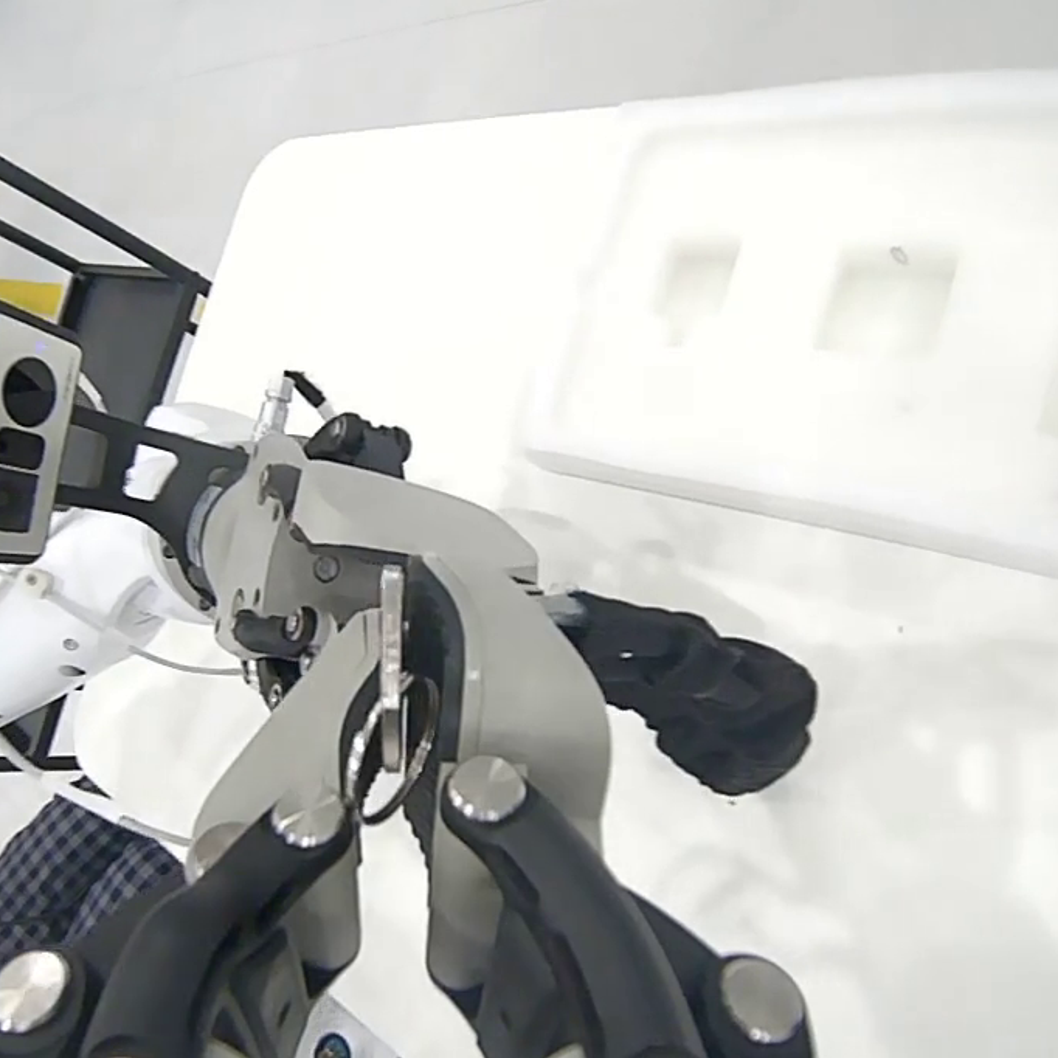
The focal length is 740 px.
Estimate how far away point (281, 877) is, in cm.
7.6
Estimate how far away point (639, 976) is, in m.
0.07
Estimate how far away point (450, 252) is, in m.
0.51
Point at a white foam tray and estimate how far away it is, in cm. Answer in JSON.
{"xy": [985, 317], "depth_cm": 30.3}
